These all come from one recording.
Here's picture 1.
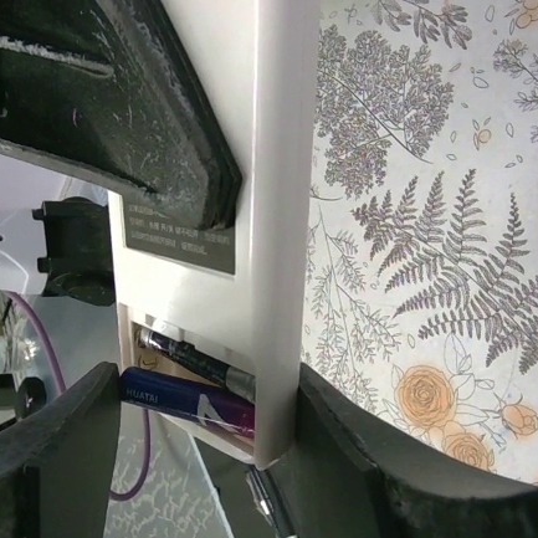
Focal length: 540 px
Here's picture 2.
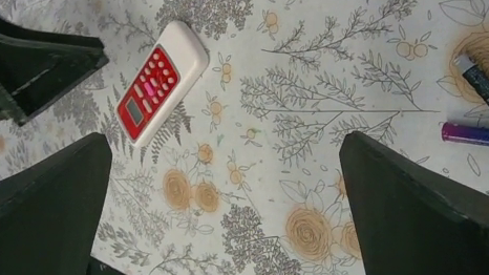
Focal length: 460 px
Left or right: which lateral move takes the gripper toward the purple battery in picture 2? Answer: Right
